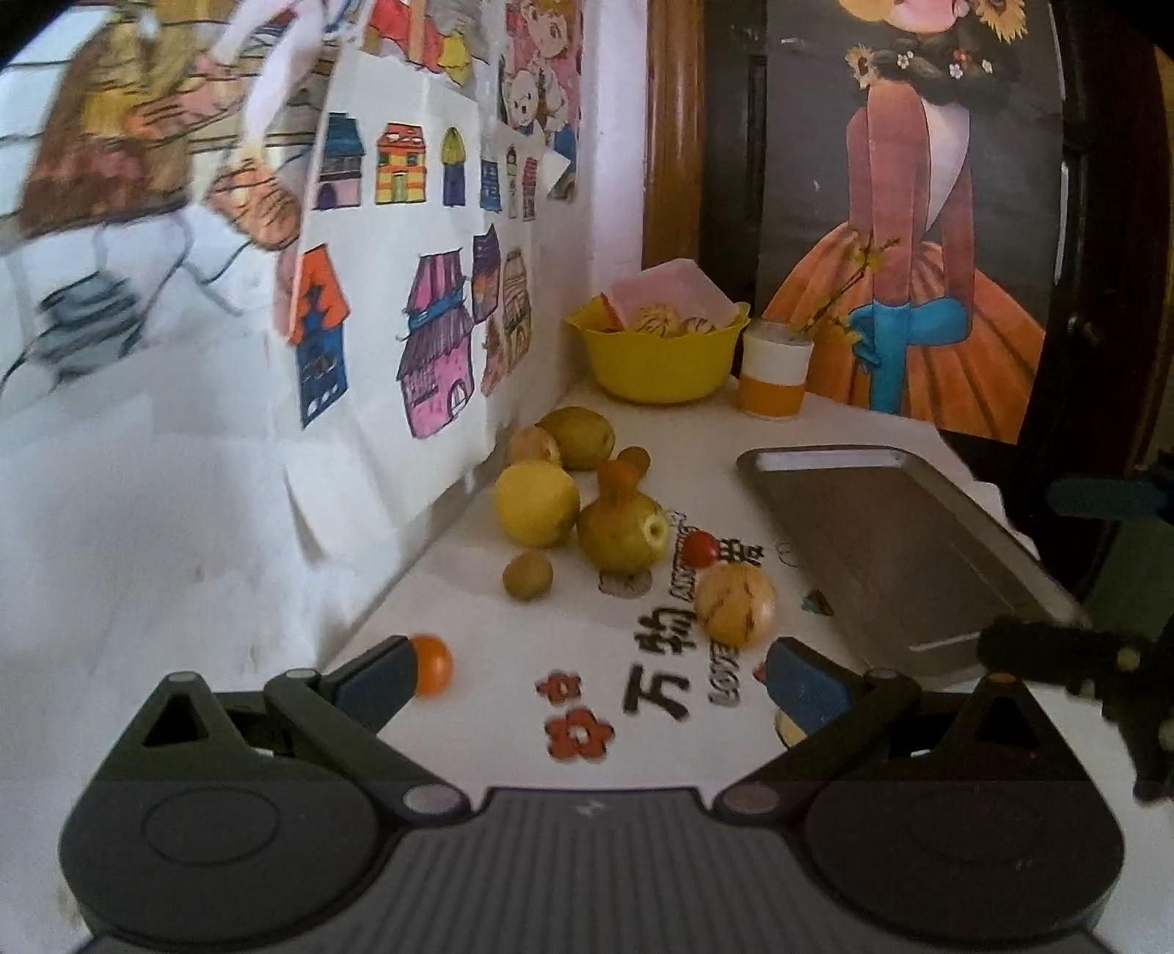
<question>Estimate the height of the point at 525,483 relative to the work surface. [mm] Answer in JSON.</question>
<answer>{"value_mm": 44}</answer>
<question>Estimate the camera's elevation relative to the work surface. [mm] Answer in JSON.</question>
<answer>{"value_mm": 202}</answer>
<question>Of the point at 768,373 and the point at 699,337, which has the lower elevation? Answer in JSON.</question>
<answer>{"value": "point at 768,373"}</answer>
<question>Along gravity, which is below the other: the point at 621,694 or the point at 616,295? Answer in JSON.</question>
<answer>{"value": "point at 621,694"}</answer>
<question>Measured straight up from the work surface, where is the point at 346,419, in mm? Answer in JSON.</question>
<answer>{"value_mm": 112}</answer>
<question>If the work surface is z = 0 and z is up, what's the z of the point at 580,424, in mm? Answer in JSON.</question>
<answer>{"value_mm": 40}</answer>
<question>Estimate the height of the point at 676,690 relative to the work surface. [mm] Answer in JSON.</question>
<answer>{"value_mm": 0}</answer>
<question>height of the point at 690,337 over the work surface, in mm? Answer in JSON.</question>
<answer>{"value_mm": 94}</answer>
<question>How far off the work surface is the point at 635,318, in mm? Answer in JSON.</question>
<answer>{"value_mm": 105}</answer>
